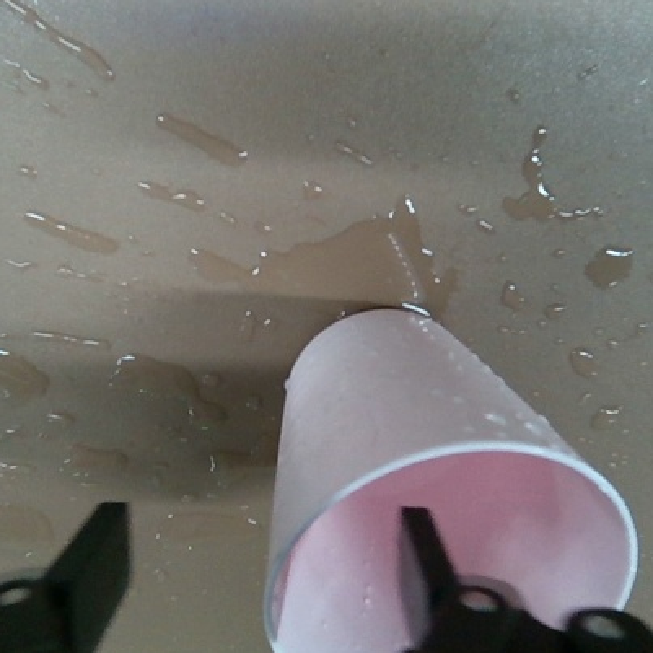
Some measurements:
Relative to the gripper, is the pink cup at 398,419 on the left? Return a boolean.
false
